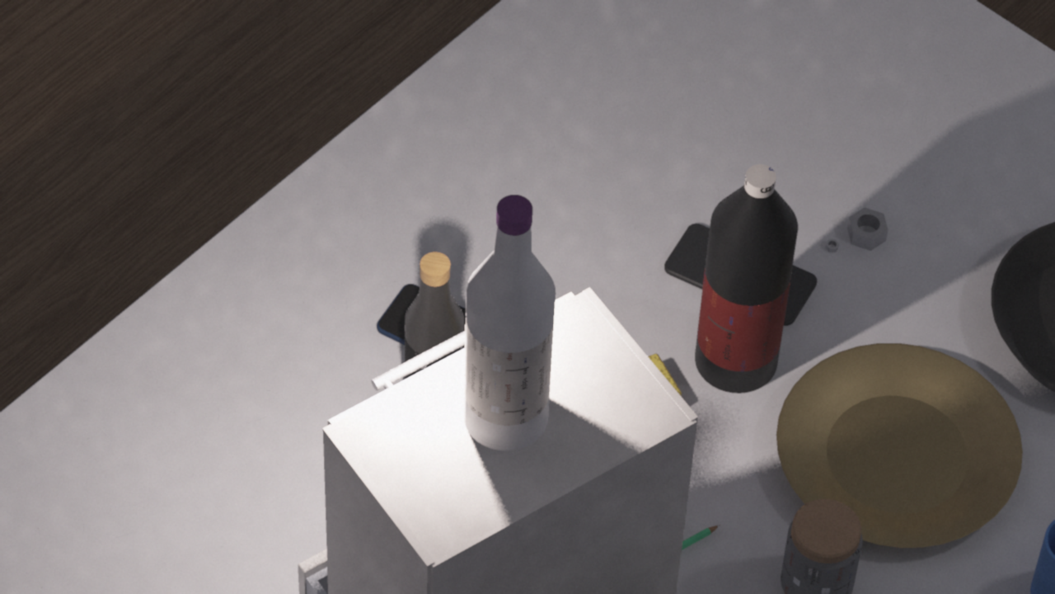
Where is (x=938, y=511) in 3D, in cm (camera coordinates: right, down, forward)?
(42.0, 22.0, 353.2)

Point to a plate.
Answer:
(901,443)

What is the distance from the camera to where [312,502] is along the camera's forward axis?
3.524 meters

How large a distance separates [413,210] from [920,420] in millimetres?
597

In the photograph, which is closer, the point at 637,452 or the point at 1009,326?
the point at 637,452

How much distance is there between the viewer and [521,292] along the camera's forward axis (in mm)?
2897

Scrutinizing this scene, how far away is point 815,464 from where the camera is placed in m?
3.560

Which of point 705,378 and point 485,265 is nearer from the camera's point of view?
point 485,265

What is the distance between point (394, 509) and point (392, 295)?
686 mm

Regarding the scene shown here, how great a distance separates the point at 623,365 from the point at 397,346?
568mm

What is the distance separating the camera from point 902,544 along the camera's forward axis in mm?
3488

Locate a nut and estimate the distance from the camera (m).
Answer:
[865,237], 3.722 m

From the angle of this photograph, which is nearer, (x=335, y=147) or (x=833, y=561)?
(x=833, y=561)

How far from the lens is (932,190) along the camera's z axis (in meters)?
3.788

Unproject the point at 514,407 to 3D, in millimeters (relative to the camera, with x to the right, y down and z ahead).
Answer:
(-11, 96, 3008)

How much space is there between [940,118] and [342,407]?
0.768 m

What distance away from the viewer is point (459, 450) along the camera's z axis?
3.062 meters

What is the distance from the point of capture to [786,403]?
3585 millimetres

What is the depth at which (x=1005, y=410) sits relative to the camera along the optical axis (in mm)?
3589
